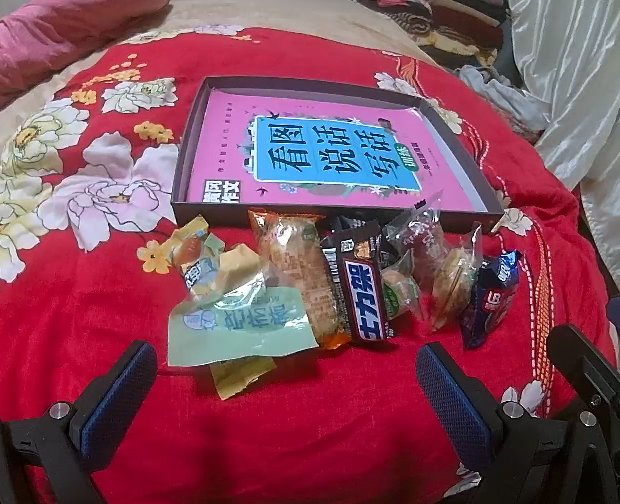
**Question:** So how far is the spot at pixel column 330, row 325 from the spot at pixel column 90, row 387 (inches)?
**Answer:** 5.7 in

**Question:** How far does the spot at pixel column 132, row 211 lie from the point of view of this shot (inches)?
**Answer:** 8.1 in

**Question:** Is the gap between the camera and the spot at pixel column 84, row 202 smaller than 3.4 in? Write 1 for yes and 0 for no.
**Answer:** 0

